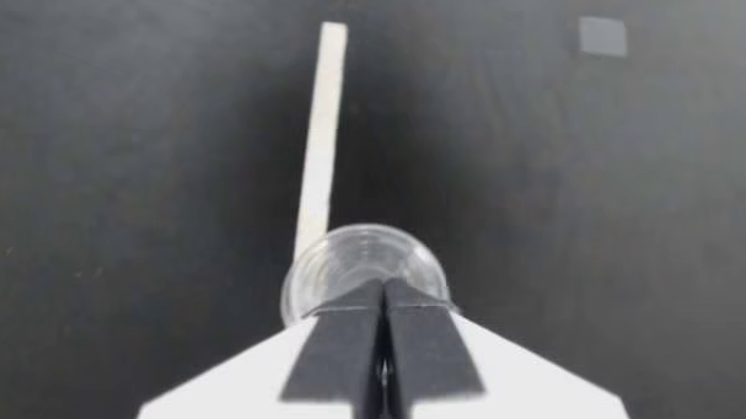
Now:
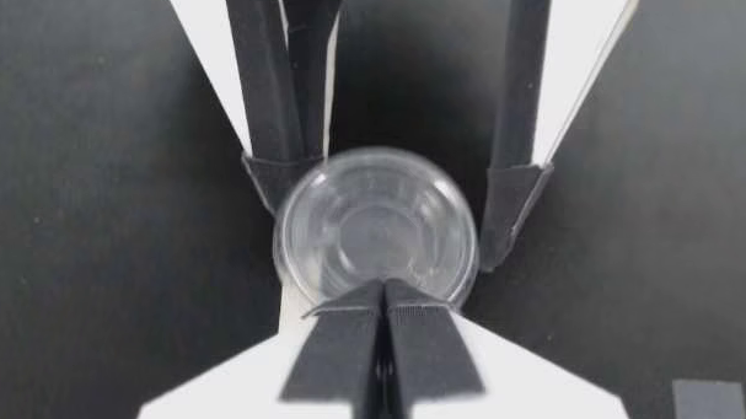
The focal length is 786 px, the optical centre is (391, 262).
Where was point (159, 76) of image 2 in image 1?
[184, 154]
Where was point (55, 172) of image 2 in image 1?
[95, 233]
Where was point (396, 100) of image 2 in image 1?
[384, 178]
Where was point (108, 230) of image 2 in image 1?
[139, 283]
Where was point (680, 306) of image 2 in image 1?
[621, 358]
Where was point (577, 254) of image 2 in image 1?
[534, 312]
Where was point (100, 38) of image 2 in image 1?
[134, 121]
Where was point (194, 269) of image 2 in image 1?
[211, 318]
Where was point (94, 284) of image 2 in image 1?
[126, 329]
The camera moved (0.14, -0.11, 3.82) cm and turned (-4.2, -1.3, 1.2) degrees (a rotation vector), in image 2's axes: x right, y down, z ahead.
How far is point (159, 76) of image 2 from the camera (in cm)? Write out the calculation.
In image 1: (184, 154)
Lens distortion: small
With the camera's turn undone = (184, 154) rotated by (4.2, 1.3, -1.2) degrees = (198, 100)
Disparity in x = 198 - 159 = 39 px
Pixels from centre = 198 - 391 = -193 px
Depth = (focal length × move right - pixels from centre × move ahead) / disparity = (786 × 0.14 - (-193) × 3.82) / 39 = (110.04 - (-737.26)) / 39 = 847.3 / 39 = 21.7 cm
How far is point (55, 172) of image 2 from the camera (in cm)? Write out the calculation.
In image 1: (95, 233)
Lens distortion: small
With the camera's turn undone = (95, 233) rotated by (4.2, 1.3, -1.2) degrees = (113, 182)
Disparity in x = 113 - 55 = 58 px
Pixels from centre = 113 - 391 = -278 px
Depth = (focal length × move right - pixels from centre × move ahead) / disparity = (786 × 0.14 - (-278) × 3.82) / 58 = (110.04 - (-1061.96)) / 58 = 1172 / 58 = 20.2 cm
